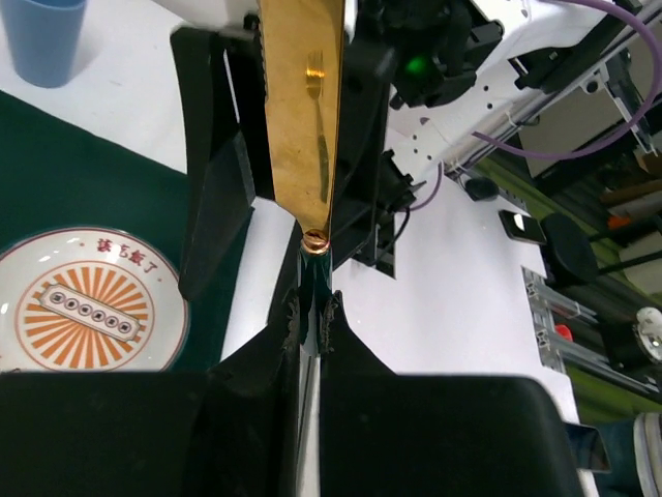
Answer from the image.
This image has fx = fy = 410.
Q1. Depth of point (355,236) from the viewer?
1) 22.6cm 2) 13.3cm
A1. 1

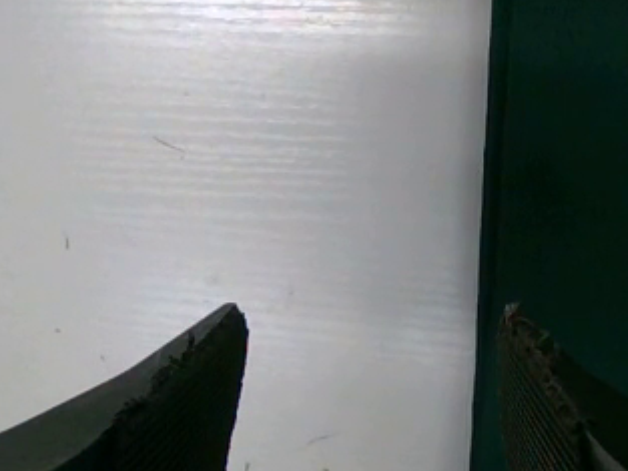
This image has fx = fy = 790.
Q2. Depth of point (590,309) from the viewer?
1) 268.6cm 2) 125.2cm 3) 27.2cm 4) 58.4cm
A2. 3

